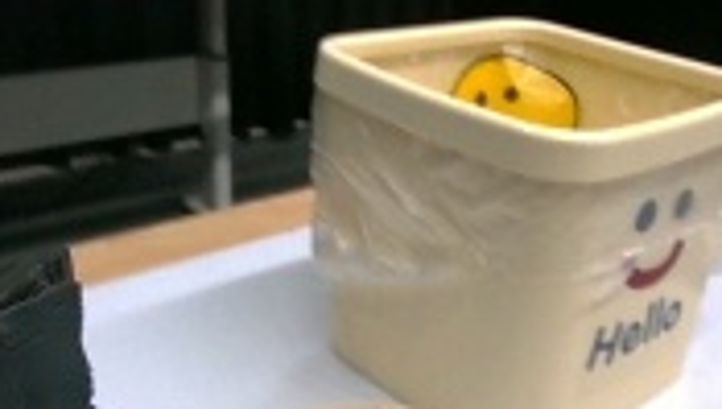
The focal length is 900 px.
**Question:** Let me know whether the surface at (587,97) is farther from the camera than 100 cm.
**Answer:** No

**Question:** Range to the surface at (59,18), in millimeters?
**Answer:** 2136 mm

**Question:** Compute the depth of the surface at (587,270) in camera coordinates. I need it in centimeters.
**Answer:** 33.6 cm

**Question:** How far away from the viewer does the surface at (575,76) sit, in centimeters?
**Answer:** 47.3 cm

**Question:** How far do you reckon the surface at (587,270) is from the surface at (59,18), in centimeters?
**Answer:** 200.6 cm

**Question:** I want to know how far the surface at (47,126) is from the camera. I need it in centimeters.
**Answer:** 201.9 cm

